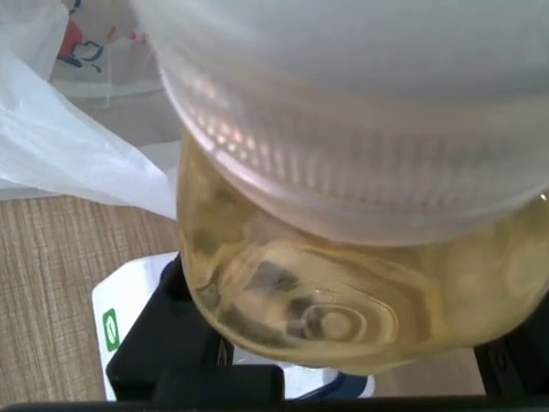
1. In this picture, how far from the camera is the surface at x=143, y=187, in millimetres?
164 millimetres
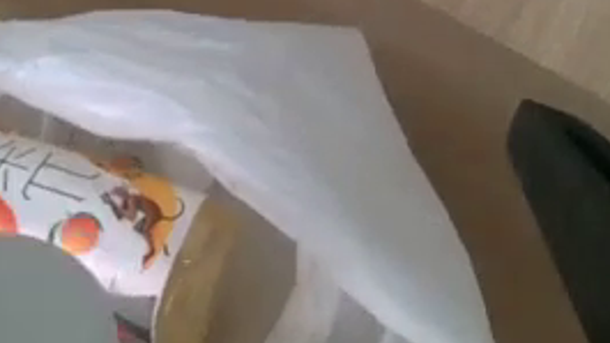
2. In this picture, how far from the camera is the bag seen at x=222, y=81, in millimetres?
252 millimetres
